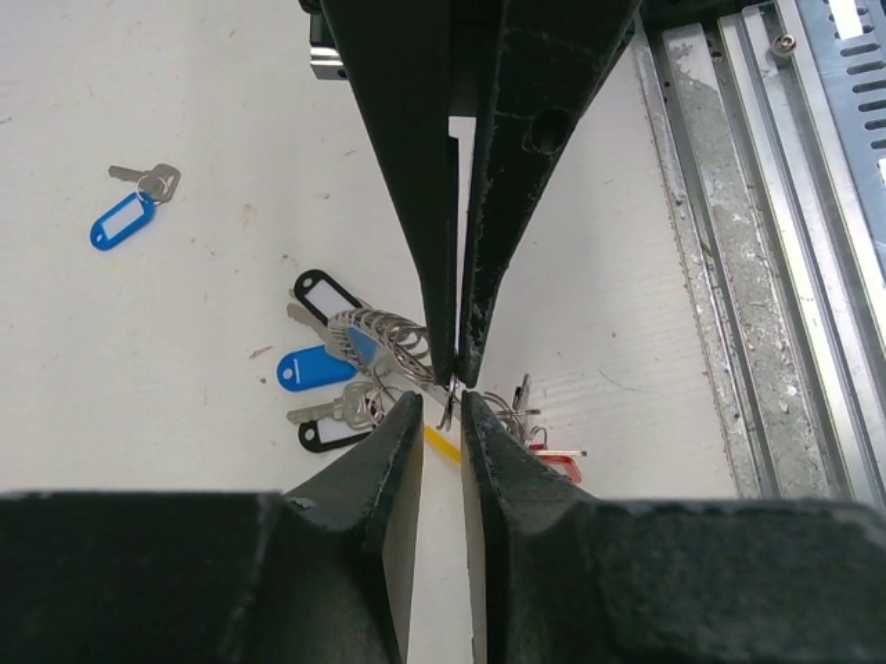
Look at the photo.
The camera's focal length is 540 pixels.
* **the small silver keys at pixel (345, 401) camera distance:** 11 inches.
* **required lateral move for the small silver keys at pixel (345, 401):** Left.
